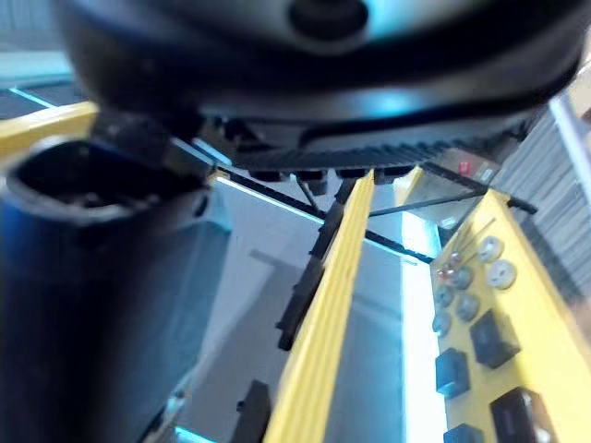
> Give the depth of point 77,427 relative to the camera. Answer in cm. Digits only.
6.3
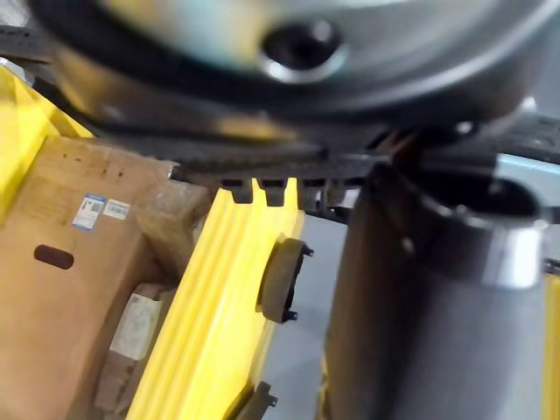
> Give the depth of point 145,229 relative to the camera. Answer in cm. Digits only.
44.2
